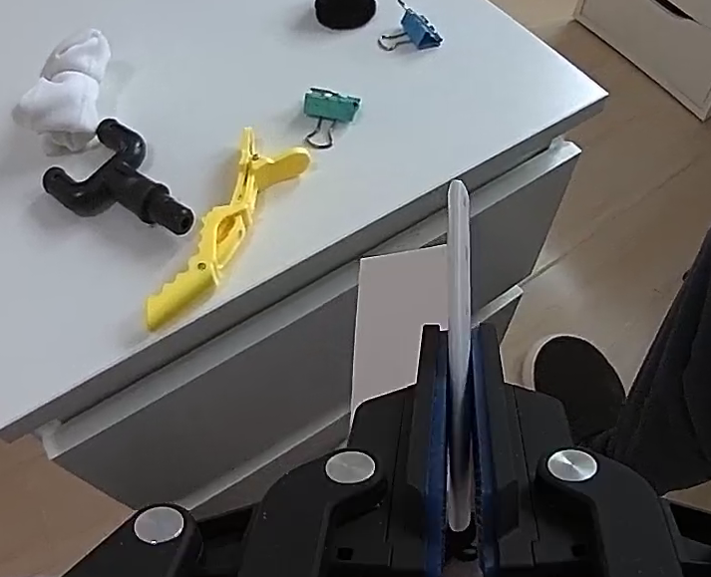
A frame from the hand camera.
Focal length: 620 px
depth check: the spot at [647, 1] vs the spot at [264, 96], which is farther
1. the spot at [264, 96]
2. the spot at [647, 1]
2
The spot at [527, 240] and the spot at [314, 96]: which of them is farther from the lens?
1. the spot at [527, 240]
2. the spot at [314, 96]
1
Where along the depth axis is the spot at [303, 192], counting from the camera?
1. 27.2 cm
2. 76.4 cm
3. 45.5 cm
1
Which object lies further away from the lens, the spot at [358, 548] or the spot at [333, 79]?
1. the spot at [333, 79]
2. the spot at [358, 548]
1
